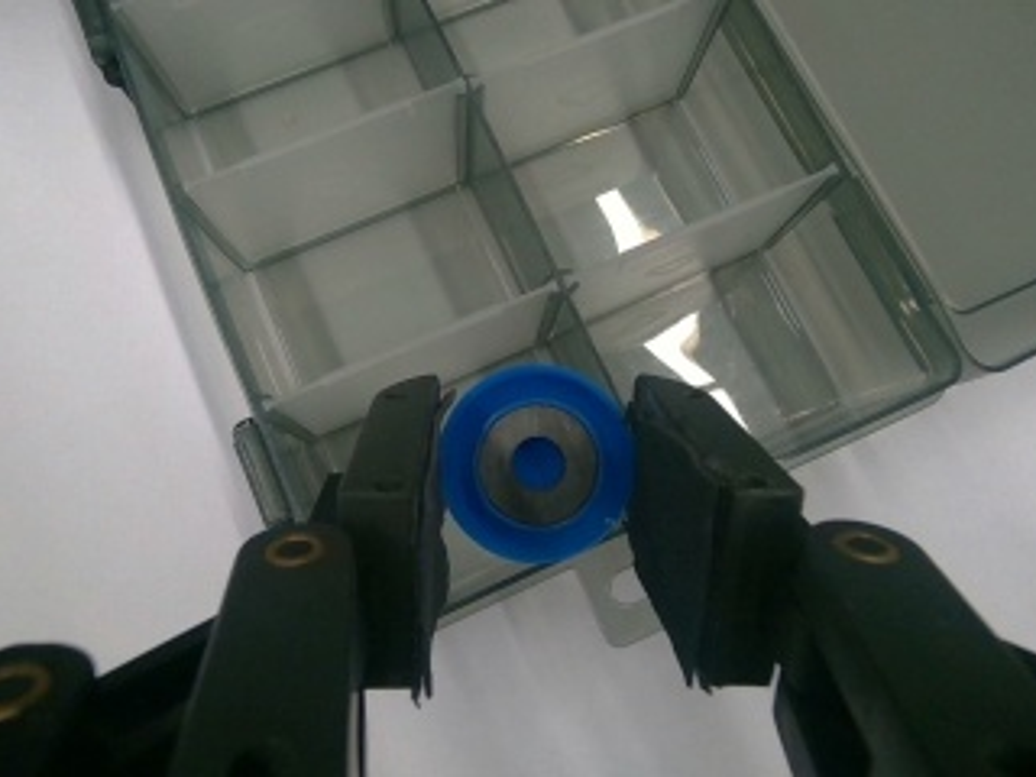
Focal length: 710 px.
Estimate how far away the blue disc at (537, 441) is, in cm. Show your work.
Real span ~ 2.5 cm
Endpoints: (537, 364), (537, 561)
Apparent span = 561 - 364 = 197 px
Depth = focal length * real span / apparent span = 710 * 2.5 / 197 = 9.0 cm
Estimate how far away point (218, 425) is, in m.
0.18
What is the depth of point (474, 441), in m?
0.09
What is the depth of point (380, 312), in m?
0.18
